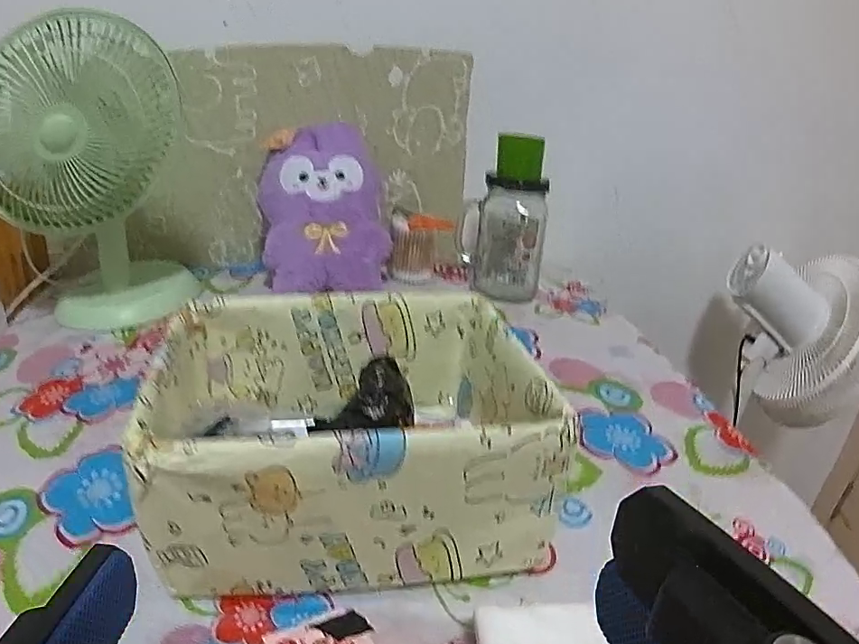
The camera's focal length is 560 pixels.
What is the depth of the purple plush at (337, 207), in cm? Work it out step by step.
Physical span: about 12.7 cm
Opposite edges: (264, 214), (380, 204)
Apparent span = sqrt((380 - 264)^2 + (214 - 204)^2) = 116 px
Depth = focal length * physical span / apparent span = 560 * 12.7 / 116 = 61.3 cm
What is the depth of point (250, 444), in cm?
20.9
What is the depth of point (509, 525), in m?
0.252
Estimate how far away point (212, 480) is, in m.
0.209
